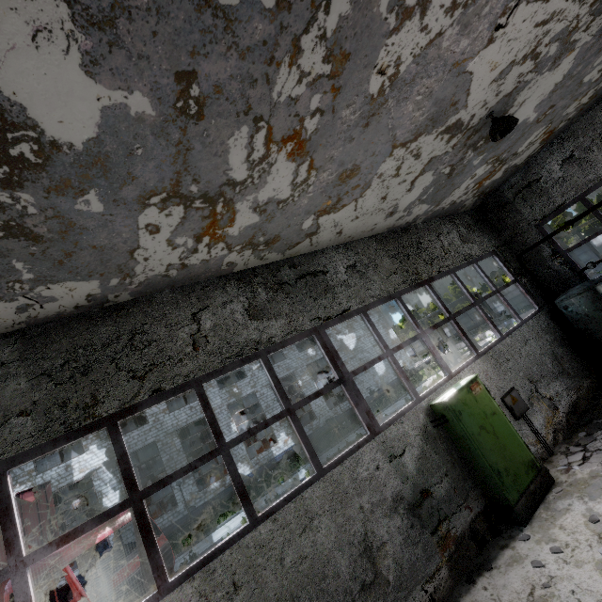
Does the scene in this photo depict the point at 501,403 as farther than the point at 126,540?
No

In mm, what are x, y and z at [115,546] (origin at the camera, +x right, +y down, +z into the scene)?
(-12778, 16918, 20703)

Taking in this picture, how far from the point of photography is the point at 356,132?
460cm

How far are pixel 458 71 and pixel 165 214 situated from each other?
483 cm

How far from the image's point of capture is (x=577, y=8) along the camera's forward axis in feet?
15.2

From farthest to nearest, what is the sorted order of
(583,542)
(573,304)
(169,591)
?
(573,304)
(583,542)
(169,591)

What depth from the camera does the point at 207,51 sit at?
107 inches

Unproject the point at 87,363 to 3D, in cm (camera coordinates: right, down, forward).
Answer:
(-339, 100, 479)

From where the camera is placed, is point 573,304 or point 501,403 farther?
point 573,304

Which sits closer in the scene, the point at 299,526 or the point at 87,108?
the point at 87,108

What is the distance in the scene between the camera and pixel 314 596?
4.39m

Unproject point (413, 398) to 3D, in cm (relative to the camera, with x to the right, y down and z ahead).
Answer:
(250, 217, 670)

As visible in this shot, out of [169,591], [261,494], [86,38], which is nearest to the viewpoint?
[86,38]

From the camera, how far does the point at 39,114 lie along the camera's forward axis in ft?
8.22

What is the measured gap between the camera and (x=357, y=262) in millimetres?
7969

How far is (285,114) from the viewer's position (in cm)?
369

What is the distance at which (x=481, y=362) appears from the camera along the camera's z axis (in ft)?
25.6

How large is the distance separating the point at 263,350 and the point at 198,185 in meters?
3.25

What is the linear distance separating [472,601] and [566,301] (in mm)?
8295

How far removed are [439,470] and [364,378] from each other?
28.5m

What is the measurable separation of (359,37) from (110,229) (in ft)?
12.3

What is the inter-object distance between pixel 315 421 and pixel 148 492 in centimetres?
2700

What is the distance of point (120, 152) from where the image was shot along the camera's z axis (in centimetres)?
311
